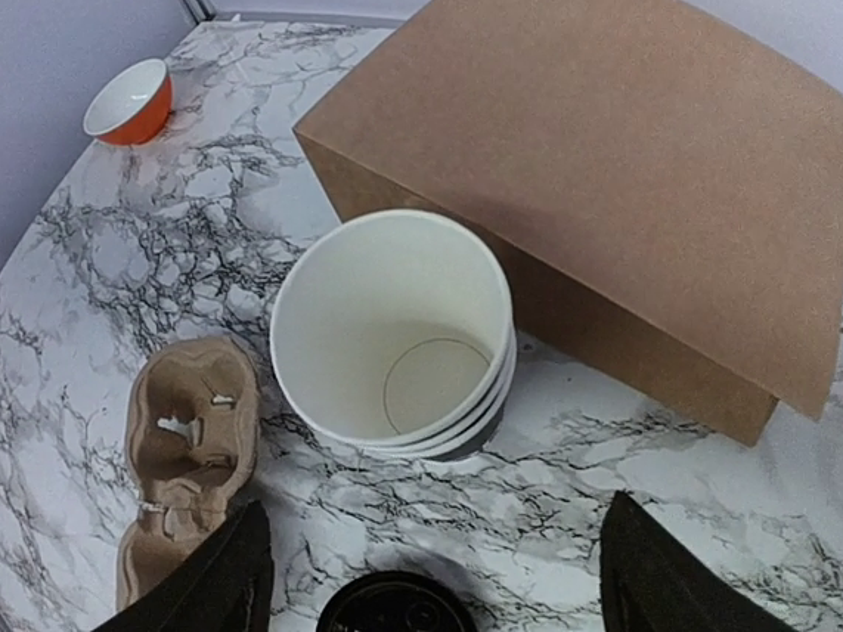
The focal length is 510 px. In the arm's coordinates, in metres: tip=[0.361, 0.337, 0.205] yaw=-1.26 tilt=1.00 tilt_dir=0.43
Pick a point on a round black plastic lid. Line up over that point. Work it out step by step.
Round black plastic lid: at (381, 601)
Going straight down, the gripper lands at: (501, 539)
Error right in the image ≈ -0.067 m
Error up in the image ≈ -0.035 m
Image right, in the arm's axes = (cos(yaw), sin(yaw)) = (cos(-1.26), sin(-1.26)) = (0.306, -0.952)
Image up, in the arm's axes = (-sin(yaw), cos(yaw)) = (0.952, 0.306)
Move = error right * image right + error up * image up = -0.067 * (0.306, -0.952) + (-0.035) * (0.952, 0.306) = (-0.054, 0.053) m
Target = tip + move = (0.361, 0.337) + (-0.054, 0.053) = (0.307, 0.390) m
Distance to move = sqrt((-0.054)^2 + 0.053^2) = 0.076 m
Lined up before the move (within 0.02 m)? 0.076 >= 0.02, so no
